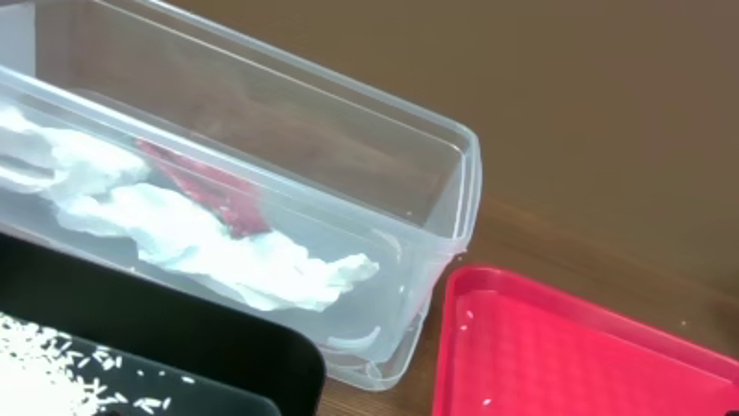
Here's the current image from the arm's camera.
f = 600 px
<question>what's the real distance the point at <294, 322> to the point at <440, 400>
I need it in m.</question>
<answer>About 0.094 m apart.</answer>
<question>So how much further back is the point at <403, 209> than the point at <294, 322>, then (m)?</question>
<answer>Just about 0.143 m.</answer>
<question>What distance separates the point at <217, 352> from the camera (m)?</question>
<answer>Roughly 0.301 m.</answer>
<question>Give the depth of the point at <440, 400> relative to the camera. I need it in m.</question>
<answer>Approximately 0.336 m.</answer>
<question>Relative to the point at <233, 233>, how far back does the point at <392, 2> sit (m)?</question>
<answer>Close to 0.240 m.</answer>
<question>If I'm looking through this camera, how far away is the point at <85, 54> (m)?</question>
<answer>It's roughly 0.476 m from the lens.</answer>
